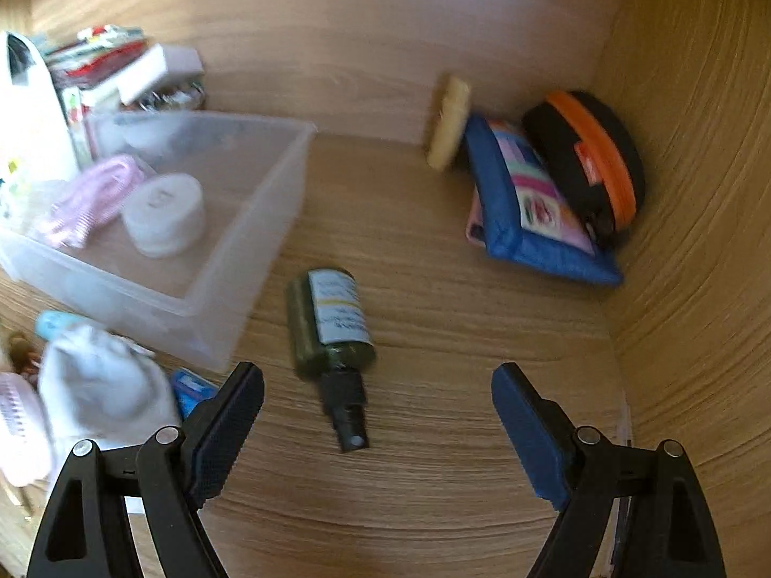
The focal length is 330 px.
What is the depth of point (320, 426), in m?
0.155
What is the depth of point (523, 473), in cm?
14.9
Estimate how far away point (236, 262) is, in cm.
14.4
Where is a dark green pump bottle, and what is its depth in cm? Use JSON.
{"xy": [329, 337], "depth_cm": 14.5}
